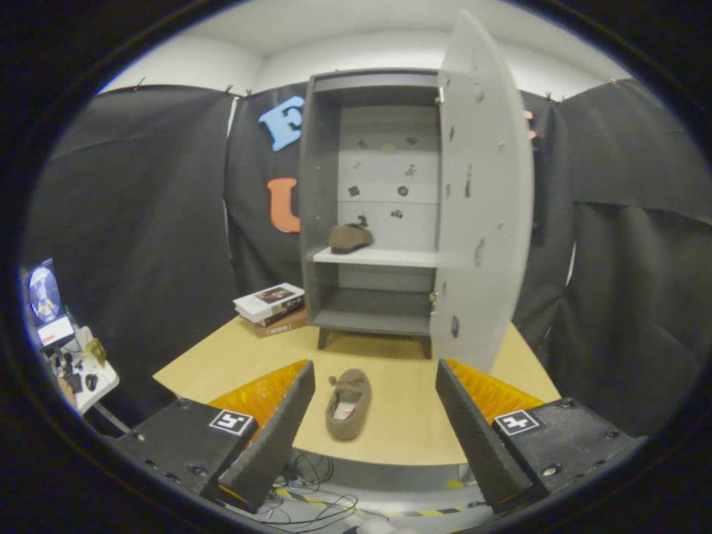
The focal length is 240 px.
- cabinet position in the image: [374, 200]
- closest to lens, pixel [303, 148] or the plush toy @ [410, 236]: not in frame
